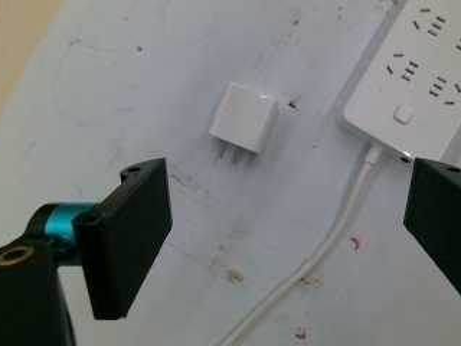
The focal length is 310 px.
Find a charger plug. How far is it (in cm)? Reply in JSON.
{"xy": [241, 118], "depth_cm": 27.1}
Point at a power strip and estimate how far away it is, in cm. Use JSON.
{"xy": [437, 68], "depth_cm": 24.8}
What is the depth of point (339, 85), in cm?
28.2
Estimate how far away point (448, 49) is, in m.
0.248
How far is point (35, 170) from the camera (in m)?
0.300
